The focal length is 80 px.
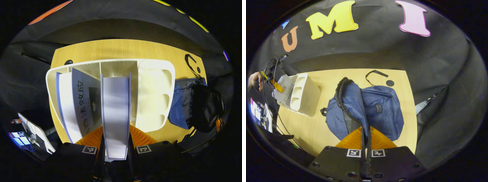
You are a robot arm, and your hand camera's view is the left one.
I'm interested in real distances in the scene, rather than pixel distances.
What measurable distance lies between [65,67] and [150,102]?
0.721 feet

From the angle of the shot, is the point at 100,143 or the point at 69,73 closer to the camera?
the point at 100,143

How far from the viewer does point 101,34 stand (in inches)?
10.68

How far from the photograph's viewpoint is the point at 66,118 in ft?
0.33

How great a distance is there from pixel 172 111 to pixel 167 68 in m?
0.29

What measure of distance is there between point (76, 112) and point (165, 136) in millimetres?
529

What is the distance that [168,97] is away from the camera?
0.599 ft

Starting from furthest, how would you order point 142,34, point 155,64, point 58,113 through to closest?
point 142,34
point 58,113
point 155,64

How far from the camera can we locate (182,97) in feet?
1.07

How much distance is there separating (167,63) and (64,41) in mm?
466

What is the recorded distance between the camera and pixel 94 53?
12.49 inches

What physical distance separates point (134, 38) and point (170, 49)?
0.751ft

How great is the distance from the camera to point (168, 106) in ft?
0.63

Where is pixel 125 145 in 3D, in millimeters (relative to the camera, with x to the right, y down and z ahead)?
(10, 100, 103)

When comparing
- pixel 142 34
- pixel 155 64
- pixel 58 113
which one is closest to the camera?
pixel 155 64

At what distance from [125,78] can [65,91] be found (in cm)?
9.1

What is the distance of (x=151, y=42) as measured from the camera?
338mm

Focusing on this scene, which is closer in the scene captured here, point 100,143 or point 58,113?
point 100,143

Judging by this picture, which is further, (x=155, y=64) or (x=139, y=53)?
(x=139, y=53)

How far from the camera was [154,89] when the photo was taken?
0.17 metres

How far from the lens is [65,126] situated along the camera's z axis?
10.1 centimetres

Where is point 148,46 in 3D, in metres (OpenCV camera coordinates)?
(0.148, -0.255, 0.338)

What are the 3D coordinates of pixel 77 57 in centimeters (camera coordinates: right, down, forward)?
(-20.4, -18.3, 31.2)
